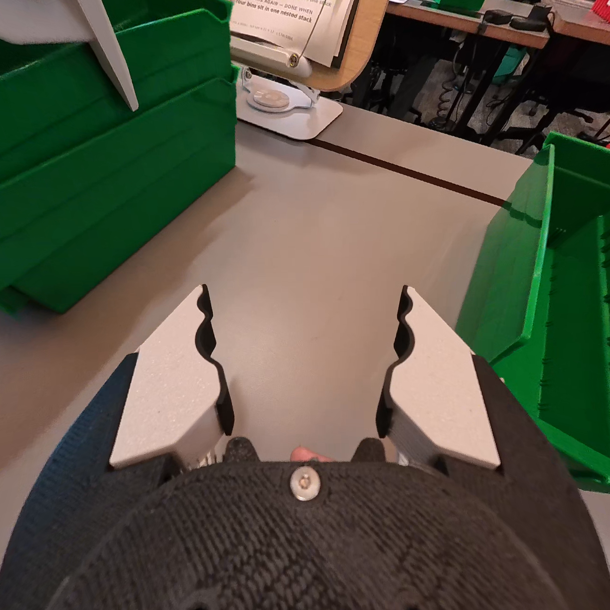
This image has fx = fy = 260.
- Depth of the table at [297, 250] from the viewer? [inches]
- The depth is 10.9 inches.
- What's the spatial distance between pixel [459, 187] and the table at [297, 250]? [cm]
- About 27.9 centimeters.
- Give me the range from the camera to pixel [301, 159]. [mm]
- Looks like 374 millimeters.
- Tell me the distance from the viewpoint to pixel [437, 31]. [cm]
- Roughly 112.7 centimeters.
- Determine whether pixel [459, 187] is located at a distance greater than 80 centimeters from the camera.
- no
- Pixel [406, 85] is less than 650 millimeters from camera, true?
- no
